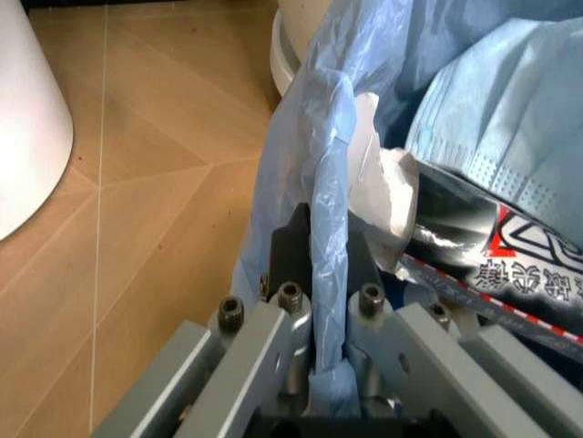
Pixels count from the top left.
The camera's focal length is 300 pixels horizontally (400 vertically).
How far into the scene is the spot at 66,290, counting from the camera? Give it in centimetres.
approx. 44.2 cm

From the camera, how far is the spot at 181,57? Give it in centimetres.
approx. 69.6 cm

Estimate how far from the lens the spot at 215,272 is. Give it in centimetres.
approx. 48.4 cm

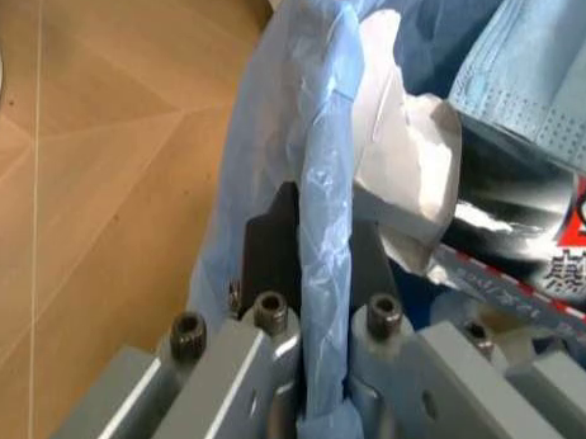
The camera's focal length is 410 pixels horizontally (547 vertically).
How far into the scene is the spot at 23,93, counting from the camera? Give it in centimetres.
approx. 55.3 cm

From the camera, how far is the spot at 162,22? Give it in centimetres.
approx. 64.7 cm

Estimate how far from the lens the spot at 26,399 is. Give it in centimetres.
approx. 40.8 cm

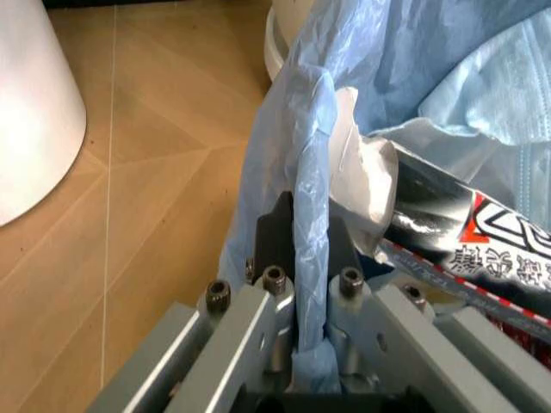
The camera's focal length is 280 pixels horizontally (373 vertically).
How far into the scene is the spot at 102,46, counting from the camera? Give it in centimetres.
approx. 69.2 cm

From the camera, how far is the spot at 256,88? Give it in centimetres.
approx. 68.6 cm

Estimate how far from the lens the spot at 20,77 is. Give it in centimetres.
approx. 40.3 cm

